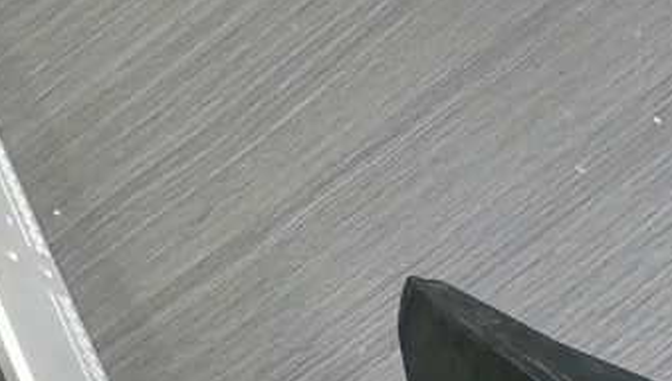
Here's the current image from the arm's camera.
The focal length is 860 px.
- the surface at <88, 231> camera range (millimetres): 349
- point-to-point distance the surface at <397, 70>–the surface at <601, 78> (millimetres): 78
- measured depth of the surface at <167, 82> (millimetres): 367
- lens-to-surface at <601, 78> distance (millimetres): 362
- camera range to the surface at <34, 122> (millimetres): 364
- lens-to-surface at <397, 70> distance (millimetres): 365
